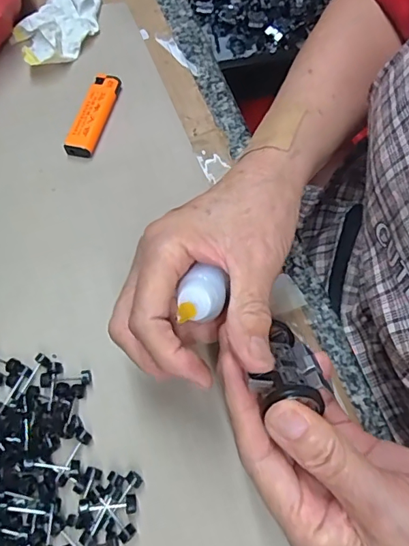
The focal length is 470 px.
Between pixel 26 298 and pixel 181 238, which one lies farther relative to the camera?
pixel 26 298

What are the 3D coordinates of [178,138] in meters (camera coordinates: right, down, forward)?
(-0.022, -0.113, 0.379)

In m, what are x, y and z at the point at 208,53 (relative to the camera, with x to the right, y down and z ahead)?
(0.003, -0.210, 0.432)

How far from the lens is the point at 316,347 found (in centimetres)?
30.6

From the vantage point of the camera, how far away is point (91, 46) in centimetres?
42.0

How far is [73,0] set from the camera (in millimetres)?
431

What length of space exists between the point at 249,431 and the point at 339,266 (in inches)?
6.61

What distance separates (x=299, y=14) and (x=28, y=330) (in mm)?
678

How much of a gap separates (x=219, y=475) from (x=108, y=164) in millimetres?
233

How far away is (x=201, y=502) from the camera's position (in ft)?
0.88

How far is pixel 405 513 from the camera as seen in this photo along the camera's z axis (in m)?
0.20

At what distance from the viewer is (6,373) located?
296mm

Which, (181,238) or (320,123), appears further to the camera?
(320,123)

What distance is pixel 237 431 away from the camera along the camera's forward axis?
8.65 inches

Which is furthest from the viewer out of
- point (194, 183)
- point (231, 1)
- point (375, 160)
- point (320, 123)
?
point (231, 1)

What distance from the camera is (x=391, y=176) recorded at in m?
0.25

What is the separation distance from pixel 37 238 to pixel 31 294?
4.7 centimetres

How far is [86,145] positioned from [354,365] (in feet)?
0.83

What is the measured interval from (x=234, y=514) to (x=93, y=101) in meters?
0.32

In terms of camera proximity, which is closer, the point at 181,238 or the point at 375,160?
the point at 181,238

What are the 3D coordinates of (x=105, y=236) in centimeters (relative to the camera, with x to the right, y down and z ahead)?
(-7.4, -2.8, 34.3)

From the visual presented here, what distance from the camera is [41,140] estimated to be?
387mm

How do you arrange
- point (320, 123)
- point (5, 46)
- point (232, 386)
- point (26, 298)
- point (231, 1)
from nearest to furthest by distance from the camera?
point (232, 386) → point (320, 123) → point (26, 298) → point (5, 46) → point (231, 1)
